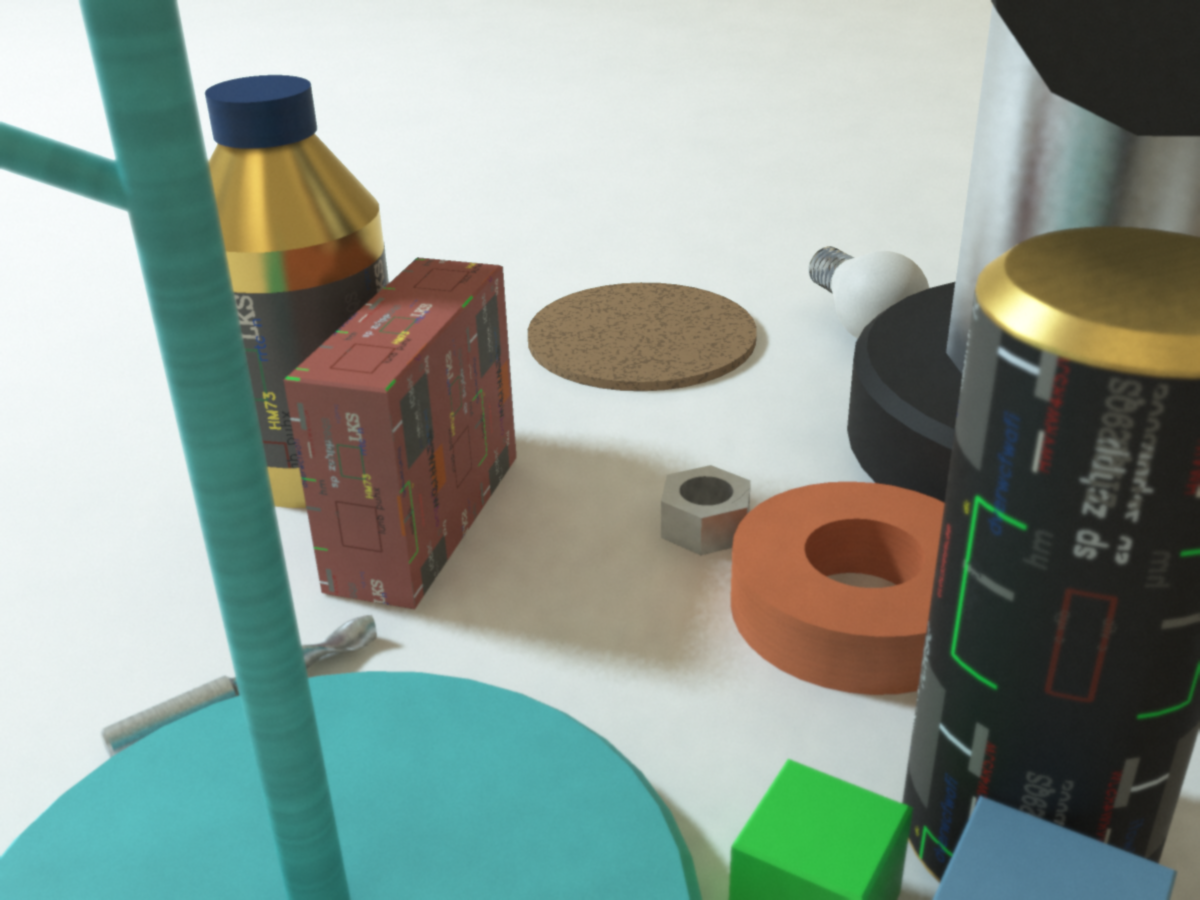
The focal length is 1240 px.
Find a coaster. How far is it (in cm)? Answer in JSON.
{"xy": [642, 336], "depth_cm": 48.6}
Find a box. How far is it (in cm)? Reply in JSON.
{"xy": [404, 429], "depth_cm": 32.5}
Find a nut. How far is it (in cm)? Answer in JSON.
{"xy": [700, 520], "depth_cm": 36.0}
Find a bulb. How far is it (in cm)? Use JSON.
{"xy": [865, 283], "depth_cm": 46.3}
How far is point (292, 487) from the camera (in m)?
0.390
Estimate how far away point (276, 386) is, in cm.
37.2
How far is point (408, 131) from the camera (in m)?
0.744
